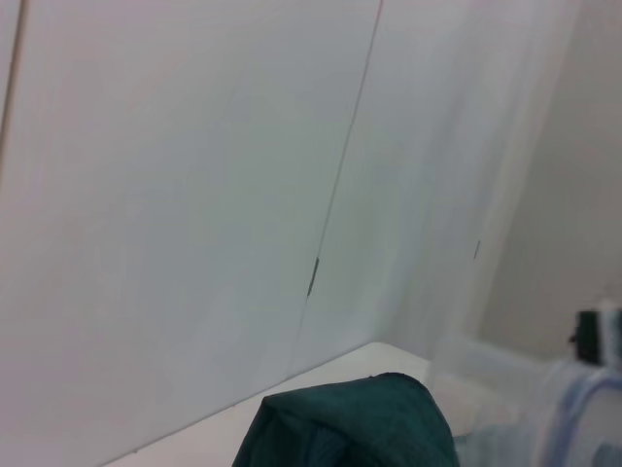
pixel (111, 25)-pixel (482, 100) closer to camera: pixel (111, 25)
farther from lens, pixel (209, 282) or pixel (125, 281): pixel (209, 282)
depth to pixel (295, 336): 63.9 centimeters
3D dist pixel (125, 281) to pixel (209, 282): 9.0 centimeters
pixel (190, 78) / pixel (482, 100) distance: 68.7 centimeters
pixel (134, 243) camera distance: 38.9 centimeters
